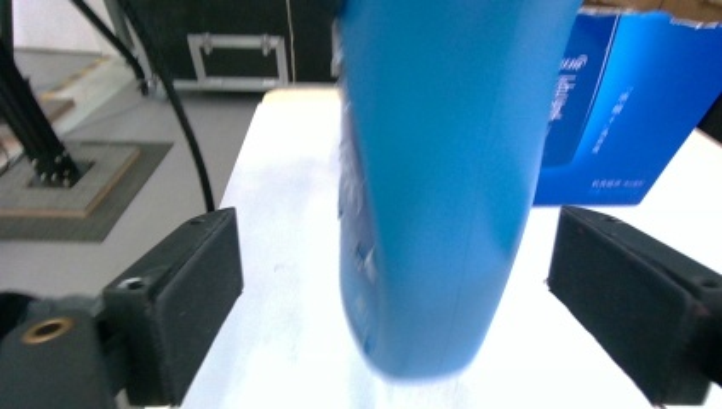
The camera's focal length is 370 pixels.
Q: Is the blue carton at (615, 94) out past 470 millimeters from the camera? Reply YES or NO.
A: NO
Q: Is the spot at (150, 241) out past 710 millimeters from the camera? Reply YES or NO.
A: YES
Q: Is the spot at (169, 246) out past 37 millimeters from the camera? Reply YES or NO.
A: YES
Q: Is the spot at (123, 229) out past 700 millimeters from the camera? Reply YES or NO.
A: YES
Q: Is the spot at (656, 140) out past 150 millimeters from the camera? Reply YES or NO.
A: YES
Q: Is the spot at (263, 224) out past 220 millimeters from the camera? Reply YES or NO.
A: YES
